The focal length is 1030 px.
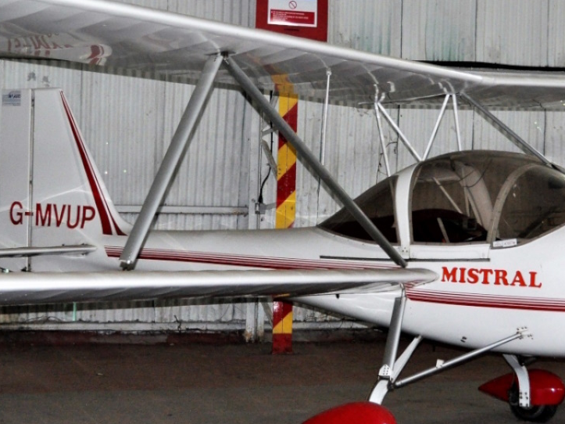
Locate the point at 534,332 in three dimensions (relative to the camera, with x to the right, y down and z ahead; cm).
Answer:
(145, 69, 593)

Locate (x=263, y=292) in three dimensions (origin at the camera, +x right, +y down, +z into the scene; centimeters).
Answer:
(-10, 45, 574)

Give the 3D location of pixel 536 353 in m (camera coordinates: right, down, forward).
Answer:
(1.48, 0.83, 6.03)

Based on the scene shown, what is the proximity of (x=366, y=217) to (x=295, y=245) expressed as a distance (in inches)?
31.2

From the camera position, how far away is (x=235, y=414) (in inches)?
277

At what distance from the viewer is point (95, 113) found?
10.3 m

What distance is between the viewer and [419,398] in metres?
7.67

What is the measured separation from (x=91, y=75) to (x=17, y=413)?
427cm

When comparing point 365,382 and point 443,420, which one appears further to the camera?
point 365,382

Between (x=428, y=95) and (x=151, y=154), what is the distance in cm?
405

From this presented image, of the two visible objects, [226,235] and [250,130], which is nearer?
[226,235]

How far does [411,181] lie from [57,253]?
2.73m

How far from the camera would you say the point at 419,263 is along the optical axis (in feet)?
20.7

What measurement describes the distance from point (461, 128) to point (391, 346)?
5.41 meters

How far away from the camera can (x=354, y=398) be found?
776 cm

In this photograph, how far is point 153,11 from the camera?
4.85 meters

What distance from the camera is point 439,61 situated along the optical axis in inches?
431

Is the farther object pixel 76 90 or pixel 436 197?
pixel 76 90

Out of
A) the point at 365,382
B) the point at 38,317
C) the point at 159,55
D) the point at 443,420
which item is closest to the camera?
the point at 159,55

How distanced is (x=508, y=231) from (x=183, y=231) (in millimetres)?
2415

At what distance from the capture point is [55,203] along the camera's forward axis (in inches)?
305

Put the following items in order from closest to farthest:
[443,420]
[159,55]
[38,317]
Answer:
[159,55] → [443,420] → [38,317]

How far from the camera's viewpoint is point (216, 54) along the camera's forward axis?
555cm
